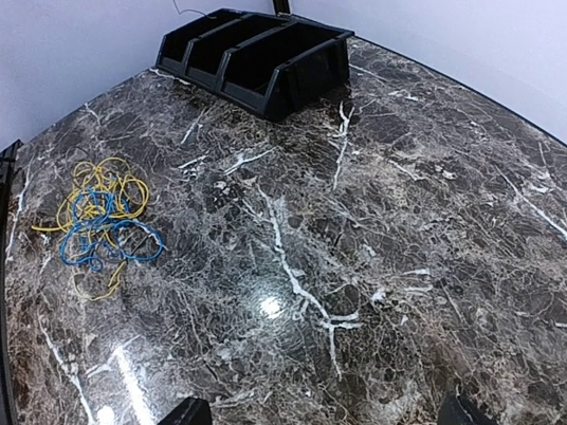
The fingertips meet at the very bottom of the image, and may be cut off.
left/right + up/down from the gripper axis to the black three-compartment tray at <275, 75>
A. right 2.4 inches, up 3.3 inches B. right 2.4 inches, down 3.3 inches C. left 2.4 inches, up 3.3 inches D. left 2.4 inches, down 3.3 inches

C

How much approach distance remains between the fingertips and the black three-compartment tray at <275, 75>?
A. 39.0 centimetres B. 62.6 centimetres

A

